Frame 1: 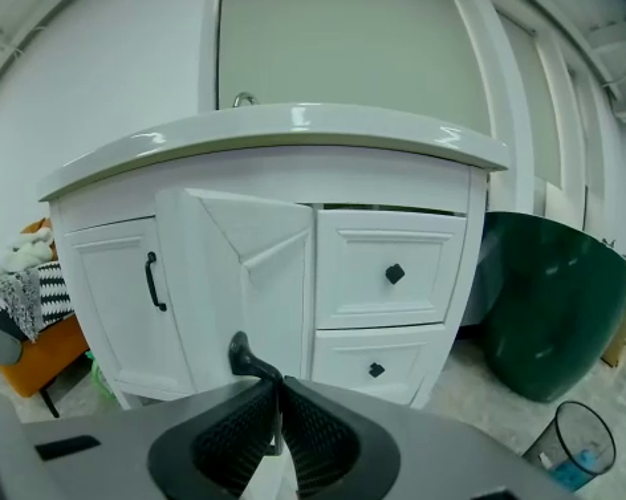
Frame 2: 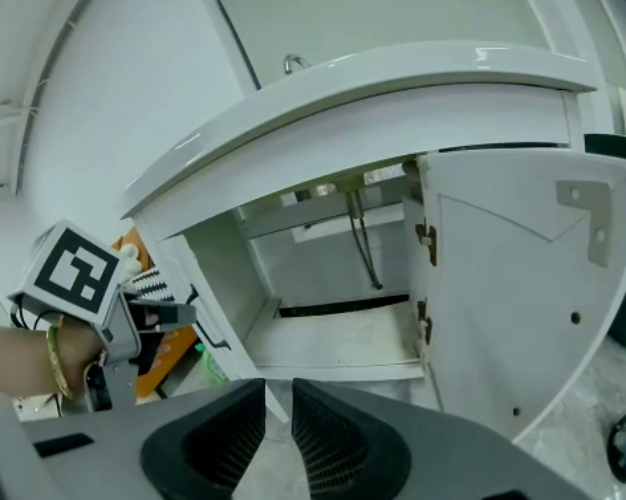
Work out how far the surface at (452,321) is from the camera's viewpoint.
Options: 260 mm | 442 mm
260 mm
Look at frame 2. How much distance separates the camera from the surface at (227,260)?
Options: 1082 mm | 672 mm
672 mm
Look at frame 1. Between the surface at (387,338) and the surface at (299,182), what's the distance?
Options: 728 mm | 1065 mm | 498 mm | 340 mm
340 mm
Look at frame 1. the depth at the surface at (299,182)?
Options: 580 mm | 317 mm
317 mm
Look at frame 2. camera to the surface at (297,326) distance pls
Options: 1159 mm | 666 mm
666 mm
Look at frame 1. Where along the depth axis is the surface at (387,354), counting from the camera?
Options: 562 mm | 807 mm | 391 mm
391 mm
